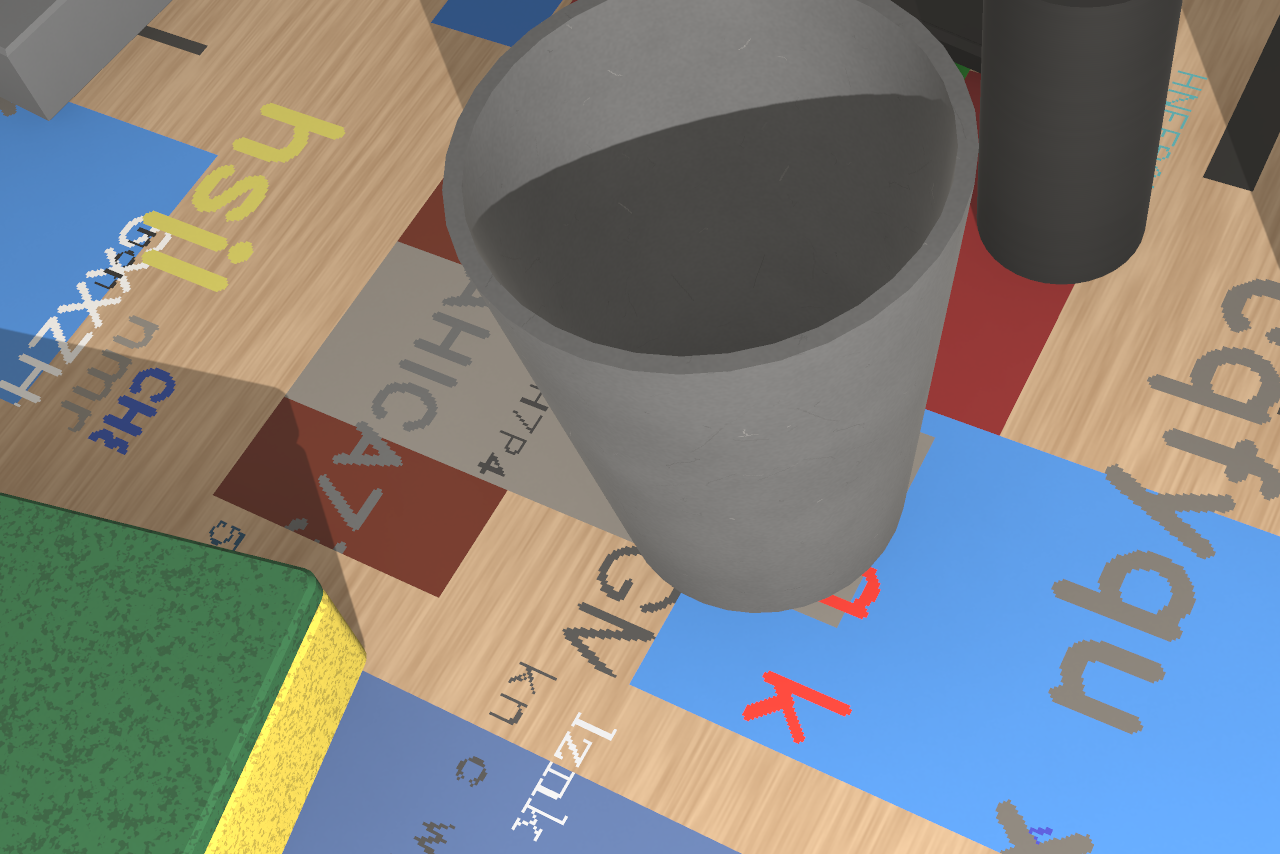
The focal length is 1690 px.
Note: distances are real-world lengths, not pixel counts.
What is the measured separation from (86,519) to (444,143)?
0.132m

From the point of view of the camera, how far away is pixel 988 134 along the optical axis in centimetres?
32.9

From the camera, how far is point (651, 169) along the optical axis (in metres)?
0.300

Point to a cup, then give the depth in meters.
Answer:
[723,246], 0.318 meters

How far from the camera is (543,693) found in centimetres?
31.8

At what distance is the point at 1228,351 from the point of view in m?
0.336

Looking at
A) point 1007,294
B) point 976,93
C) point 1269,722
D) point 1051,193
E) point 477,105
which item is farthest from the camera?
point 976,93

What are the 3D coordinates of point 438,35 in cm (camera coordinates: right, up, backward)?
(-5.0, 9.7, -41.7)

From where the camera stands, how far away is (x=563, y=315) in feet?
0.979

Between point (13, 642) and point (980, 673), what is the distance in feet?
0.570

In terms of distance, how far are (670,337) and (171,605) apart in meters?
0.107

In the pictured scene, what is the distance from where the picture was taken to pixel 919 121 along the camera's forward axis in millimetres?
266

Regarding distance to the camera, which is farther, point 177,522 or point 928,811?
point 177,522

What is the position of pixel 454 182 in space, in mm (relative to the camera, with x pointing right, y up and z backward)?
(-28, 37, -256)

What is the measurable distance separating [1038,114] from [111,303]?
0.210 meters

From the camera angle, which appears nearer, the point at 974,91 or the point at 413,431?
the point at 413,431

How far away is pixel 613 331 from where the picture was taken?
0.317 meters

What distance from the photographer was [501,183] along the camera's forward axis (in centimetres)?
27.2
